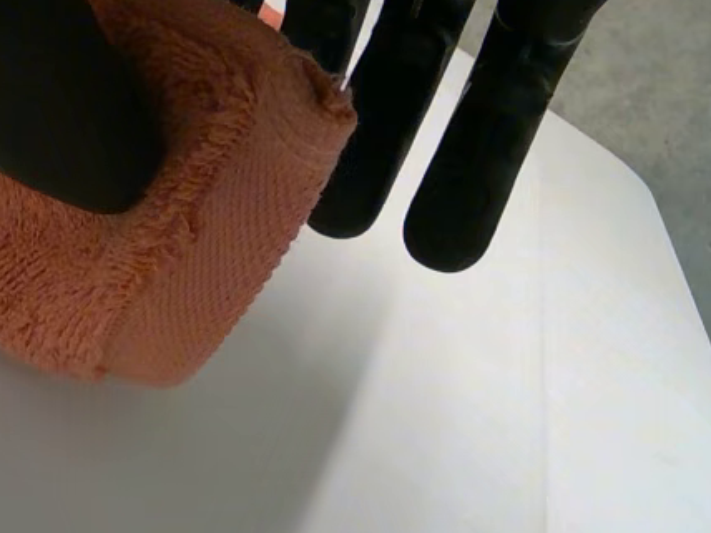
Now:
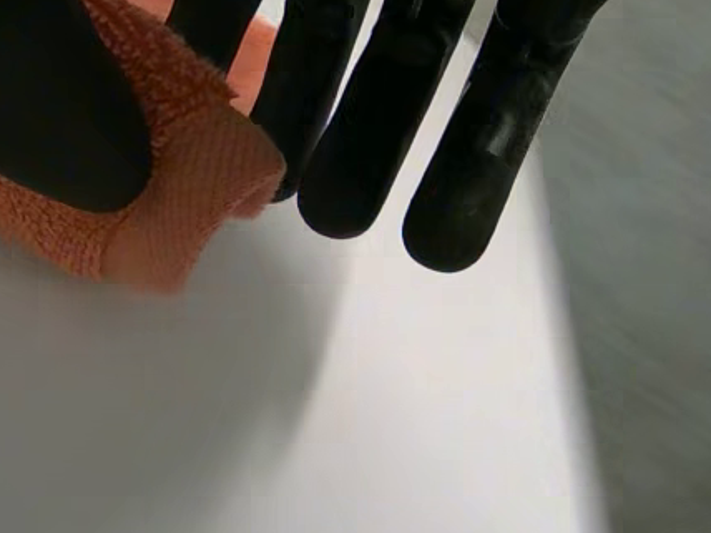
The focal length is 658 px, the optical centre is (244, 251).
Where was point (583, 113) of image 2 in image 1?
out of view
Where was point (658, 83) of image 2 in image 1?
out of view
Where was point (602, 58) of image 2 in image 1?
out of view
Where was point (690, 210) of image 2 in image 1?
out of view
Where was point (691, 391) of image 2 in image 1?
out of view
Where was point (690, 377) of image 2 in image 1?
out of view
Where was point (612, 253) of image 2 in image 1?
out of view
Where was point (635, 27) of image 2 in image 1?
out of view
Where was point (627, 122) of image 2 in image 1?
out of view
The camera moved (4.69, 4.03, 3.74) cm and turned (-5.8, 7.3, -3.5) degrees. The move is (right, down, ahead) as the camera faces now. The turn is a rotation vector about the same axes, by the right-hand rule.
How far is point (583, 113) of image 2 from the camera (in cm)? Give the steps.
Match in image 1: out of view, so can't triangulate
Depth by eye: about 62.3 cm
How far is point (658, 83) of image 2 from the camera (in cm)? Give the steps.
Match in image 1: out of view, so can't triangulate
Depth by eye: about 59.0 cm
